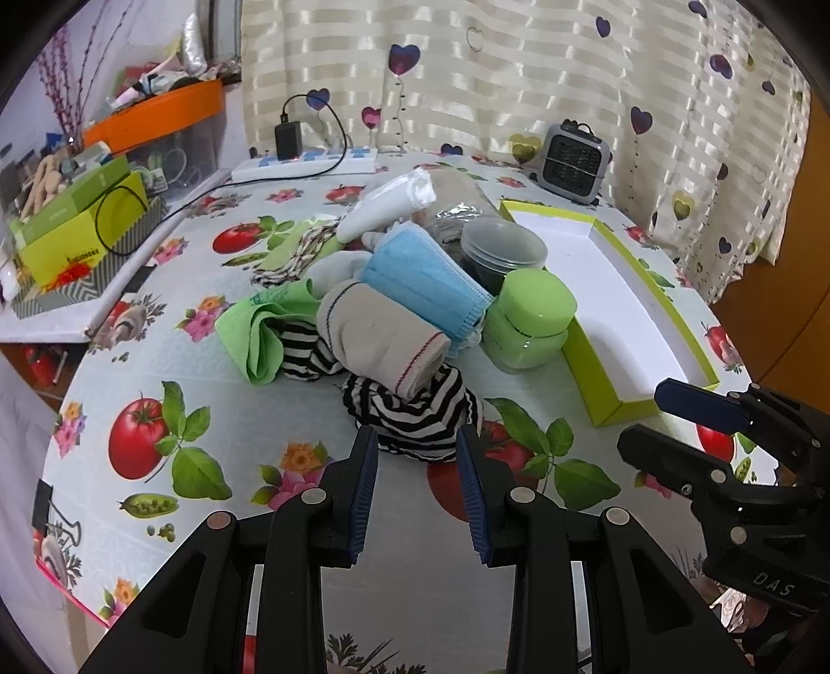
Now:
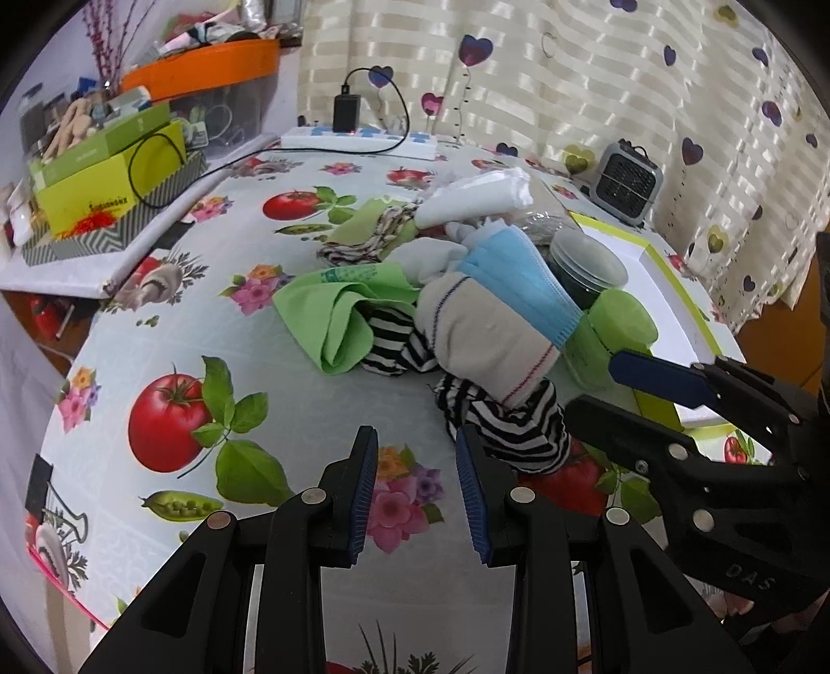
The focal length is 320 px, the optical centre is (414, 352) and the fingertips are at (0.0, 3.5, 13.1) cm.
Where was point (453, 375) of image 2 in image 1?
[355, 374]
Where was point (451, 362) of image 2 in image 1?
[347, 362]
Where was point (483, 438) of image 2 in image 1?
[385, 429]
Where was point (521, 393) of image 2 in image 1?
[406, 382]
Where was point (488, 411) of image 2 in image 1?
[381, 403]
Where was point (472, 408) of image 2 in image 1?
[372, 402]
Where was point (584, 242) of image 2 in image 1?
[499, 228]
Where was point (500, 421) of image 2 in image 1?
[392, 411]
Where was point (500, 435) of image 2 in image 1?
[396, 425]
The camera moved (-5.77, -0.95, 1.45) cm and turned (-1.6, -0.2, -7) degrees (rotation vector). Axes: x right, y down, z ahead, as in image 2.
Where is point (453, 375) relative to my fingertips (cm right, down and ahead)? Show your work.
Match in image 1: (355, 374)
Lens distortion: small
With the camera's turn undone = (355, 374) rotated by (1.6, 0.2, 7) degrees = (355, 358)
Disparity in x = 355 - 453 = -98 px
Pixels from centre = 355 - 414 = -59 px
Depth = (focal length * move right - pixels from centre * move ahead) / disparity = (320 * (-5.77) - (-59) * 1.45) / (-98) = (-1846.4 - (-85.55)) / (-98) = -1760.85 / (-98) = 18.0 cm
Right of the camera = (x - centre x) * depth / focal length = (453 - 414) * 18.0 / 320 = 2.2 cm
Down from the camera = (y - centre y) * depth / focal length = (375 - 352) * 18.0 / 320 = 1.3 cm
From the fingertips = (right, down, depth) - fingertips = (2.2, 1.3, 18.0) - (0.0, 3.5, 13.1) = (2.2, -2.2, 4.9) cm
Between the fingers? no
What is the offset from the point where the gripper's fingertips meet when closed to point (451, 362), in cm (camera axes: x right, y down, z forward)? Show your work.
Match in image 1: (347, 362)
Lens distortion: small
With the camera's turn undone = (347, 362) rotated by (1.6, 0.2, 7) degrees = (348, 345)
Disparity in x = 348 - 451 = -103 px
Pixels from centre = 348 - 414 = -66 px
Depth = (focal length * move right - pixels from centre * move ahead) / disparity = (320 * (-5.77) - (-66) * 1.45) / (-103) = (-1846.4 - (-95.7)) / (-103) = -1750.7 / (-103) = 17.0 cm
Right of the camera = (x - centre x) * depth / focal length = (451 - 414) * 17.0 / 320 = 2.0 cm
Down from the camera = (y - centre y) * depth / focal length = (362 - 352) * 17.0 / 320 = 0.5 cm
From the fingertips = (right, down, depth) - fingertips = (2.0, 0.5, 17.0) - (0.0, 3.5, 13.1) = (2.0, -3.0, 3.9) cm
Between the fingers? no
